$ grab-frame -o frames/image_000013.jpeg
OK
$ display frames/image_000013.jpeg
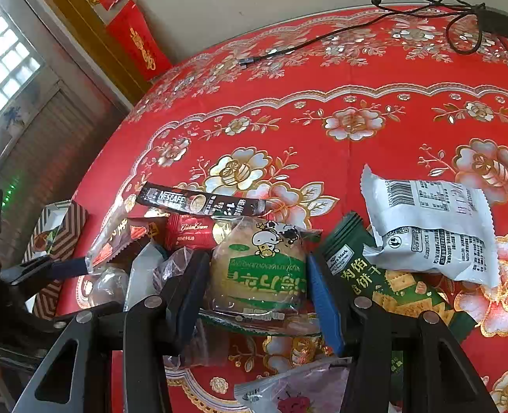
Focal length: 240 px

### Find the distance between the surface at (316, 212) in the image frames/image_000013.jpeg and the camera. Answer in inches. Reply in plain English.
Looking through the camera, the surface at (316, 212) in the image frames/image_000013.jpeg is about 5.9 inches away.

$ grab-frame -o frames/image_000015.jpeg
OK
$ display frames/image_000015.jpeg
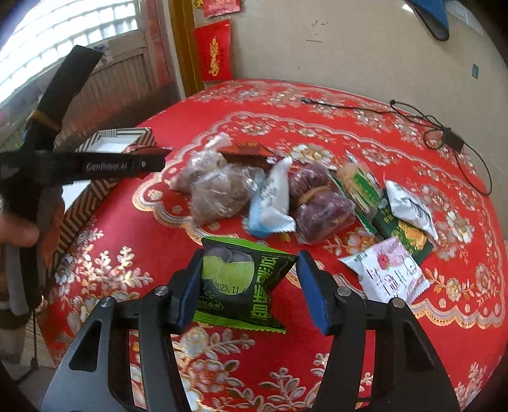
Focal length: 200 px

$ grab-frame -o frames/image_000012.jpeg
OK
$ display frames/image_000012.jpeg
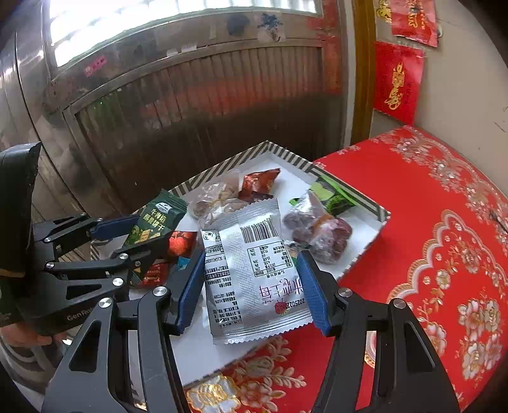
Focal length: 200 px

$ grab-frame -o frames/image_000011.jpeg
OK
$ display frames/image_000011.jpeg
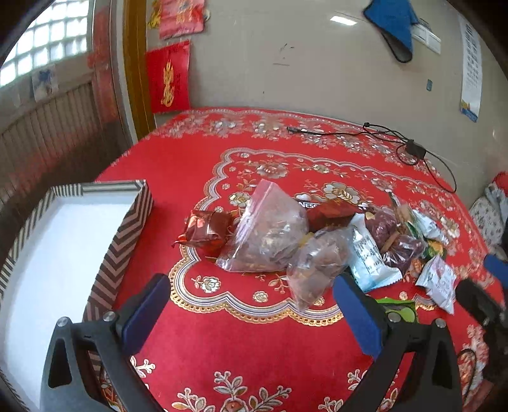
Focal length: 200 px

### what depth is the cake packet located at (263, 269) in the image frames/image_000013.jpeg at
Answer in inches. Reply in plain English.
Judging by eye, the cake packet located at (263, 269) in the image frames/image_000013.jpeg is 4.2 inches from the camera.

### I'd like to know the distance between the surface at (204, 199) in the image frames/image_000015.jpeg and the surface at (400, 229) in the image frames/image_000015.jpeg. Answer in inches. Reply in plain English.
From the surface at (204, 199) in the image frames/image_000015.jpeg to the surface at (400, 229) in the image frames/image_000015.jpeg it is 7.8 inches.

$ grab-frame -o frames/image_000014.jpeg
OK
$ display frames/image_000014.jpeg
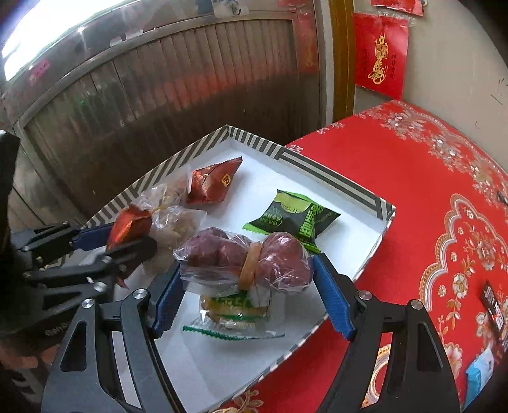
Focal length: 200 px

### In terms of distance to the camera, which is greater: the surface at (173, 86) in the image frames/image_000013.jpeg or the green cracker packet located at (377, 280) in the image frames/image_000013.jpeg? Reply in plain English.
Between the surface at (173, 86) in the image frames/image_000013.jpeg and the green cracker packet located at (377, 280) in the image frames/image_000013.jpeg, the more distant from the lens is the surface at (173, 86) in the image frames/image_000013.jpeg.

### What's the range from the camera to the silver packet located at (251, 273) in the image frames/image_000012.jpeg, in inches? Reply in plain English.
In camera coordinates, the silver packet located at (251, 273) in the image frames/image_000012.jpeg has a depth of 4.1 inches.

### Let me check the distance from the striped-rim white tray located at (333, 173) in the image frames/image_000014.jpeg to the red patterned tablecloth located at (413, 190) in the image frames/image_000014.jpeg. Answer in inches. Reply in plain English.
As the crow flies, the striped-rim white tray located at (333, 173) in the image frames/image_000014.jpeg to the red patterned tablecloth located at (413, 190) in the image frames/image_000014.jpeg is 4.8 inches.

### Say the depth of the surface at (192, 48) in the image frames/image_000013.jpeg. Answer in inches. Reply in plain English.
Judging by eye, the surface at (192, 48) in the image frames/image_000013.jpeg is 21.0 inches from the camera.

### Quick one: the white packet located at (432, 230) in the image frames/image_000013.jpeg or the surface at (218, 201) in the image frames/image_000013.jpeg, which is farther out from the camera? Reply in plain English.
As for the surface at (218, 201) in the image frames/image_000013.jpeg and the white packet located at (432, 230) in the image frames/image_000013.jpeg, the farther away is the surface at (218, 201) in the image frames/image_000013.jpeg.

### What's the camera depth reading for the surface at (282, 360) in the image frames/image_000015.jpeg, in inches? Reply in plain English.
The surface at (282, 360) in the image frames/image_000015.jpeg appears at a camera distance of 4.2 inches.

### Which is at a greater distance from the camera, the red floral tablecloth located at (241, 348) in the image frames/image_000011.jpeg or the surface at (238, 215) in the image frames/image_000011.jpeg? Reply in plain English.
Of the red floral tablecloth located at (241, 348) in the image frames/image_000011.jpeg and the surface at (238, 215) in the image frames/image_000011.jpeg, the more distant from the viewpoint is the surface at (238, 215) in the image frames/image_000011.jpeg.

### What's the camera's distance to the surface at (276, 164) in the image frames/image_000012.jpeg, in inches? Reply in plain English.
The picture puts the surface at (276, 164) in the image frames/image_000012.jpeg at a depth of 12.3 inches.

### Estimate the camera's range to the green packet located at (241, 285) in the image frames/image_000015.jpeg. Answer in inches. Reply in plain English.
In camera coordinates, the green packet located at (241, 285) in the image frames/image_000015.jpeg has a depth of 3.7 inches.

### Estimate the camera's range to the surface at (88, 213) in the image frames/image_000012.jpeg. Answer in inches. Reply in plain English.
In camera coordinates, the surface at (88, 213) in the image frames/image_000012.jpeg has a depth of 13.2 inches.

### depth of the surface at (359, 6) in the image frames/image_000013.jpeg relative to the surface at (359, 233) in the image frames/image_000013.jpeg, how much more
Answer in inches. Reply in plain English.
Seen from the camera, the surface at (359, 6) in the image frames/image_000013.jpeg lies further off than the surface at (359, 233) in the image frames/image_000013.jpeg by about 7.9 inches.

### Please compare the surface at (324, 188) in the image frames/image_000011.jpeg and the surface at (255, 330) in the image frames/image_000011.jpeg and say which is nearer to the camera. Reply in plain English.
Measured from the camera, the closer of the surface at (324, 188) in the image frames/image_000011.jpeg and the surface at (255, 330) in the image frames/image_000011.jpeg is the surface at (255, 330) in the image frames/image_000011.jpeg.

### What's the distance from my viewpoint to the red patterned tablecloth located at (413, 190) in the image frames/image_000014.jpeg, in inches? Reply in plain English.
From the lens, the red patterned tablecloth located at (413, 190) in the image frames/image_000014.jpeg is about 6.8 inches away.

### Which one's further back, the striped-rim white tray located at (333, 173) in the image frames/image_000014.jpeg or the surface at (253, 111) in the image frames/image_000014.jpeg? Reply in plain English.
Given the striped-rim white tray located at (333, 173) in the image frames/image_000014.jpeg and the surface at (253, 111) in the image frames/image_000014.jpeg, the farther one from the lens is the surface at (253, 111) in the image frames/image_000014.jpeg.

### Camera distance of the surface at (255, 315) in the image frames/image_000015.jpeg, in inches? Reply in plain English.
The distance between the lens and the surface at (255, 315) in the image frames/image_000015.jpeg is 3.4 inches.

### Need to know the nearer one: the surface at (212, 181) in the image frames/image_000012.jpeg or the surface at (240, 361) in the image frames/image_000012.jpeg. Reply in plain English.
Looking at the surface at (212, 181) in the image frames/image_000012.jpeg and the surface at (240, 361) in the image frames/image_000012.jpeg, the camera sits closer to the surface at (240, 361) in the image frames/image_000012.jpeg.

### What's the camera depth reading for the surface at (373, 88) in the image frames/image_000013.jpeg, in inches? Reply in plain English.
From the lens, the surface at (373, 88) in the image frames/image_000013.jpeg is about 7.2 inches away.

